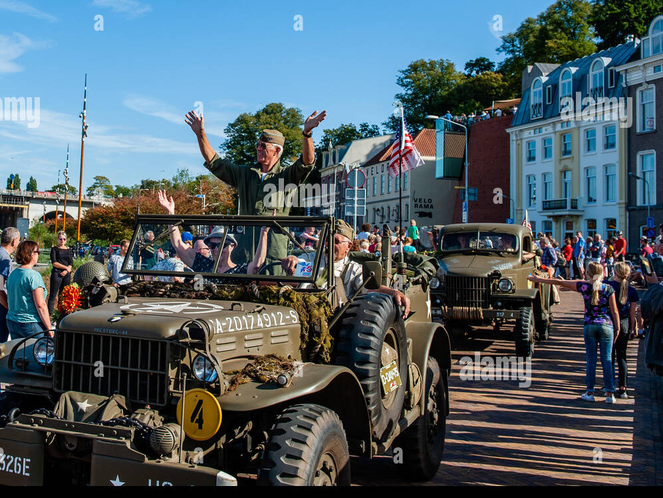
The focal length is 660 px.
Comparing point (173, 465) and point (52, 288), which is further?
point (52, 288)

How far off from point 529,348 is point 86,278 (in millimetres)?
8374

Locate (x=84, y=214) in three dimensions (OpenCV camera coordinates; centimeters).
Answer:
(-1639, -226, 4288)

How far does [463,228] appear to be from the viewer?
44.7 feet

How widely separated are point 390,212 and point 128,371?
5315cm

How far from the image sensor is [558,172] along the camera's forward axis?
129 ft

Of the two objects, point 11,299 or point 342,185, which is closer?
point 11,299

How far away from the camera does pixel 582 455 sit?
652cm

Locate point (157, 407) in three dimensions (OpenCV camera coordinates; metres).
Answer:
(-0.93, 0.84, 3.50)

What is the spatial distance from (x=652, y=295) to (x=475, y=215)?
141 feet

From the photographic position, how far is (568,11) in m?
53.5

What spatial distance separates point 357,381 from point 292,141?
50.8 m

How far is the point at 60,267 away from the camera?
9.37 meters

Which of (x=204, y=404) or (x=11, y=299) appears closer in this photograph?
(x=204, y=404)

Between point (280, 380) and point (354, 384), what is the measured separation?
2.33ft

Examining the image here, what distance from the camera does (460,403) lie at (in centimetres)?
844

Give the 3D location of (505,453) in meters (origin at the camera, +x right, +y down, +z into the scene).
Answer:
(1.65, 1.94, 6.44)

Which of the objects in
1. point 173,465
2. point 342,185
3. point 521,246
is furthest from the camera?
point 342,185

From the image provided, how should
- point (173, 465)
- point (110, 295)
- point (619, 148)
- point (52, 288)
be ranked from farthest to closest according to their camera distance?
point (619, 148) → point (52, 288) → point (110, 295) → point (173, 465)

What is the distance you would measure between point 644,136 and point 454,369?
27428 mm

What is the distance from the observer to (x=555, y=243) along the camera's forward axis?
2207 centimetres

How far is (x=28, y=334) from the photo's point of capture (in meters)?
6.40

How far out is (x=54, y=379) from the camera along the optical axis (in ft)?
12.3
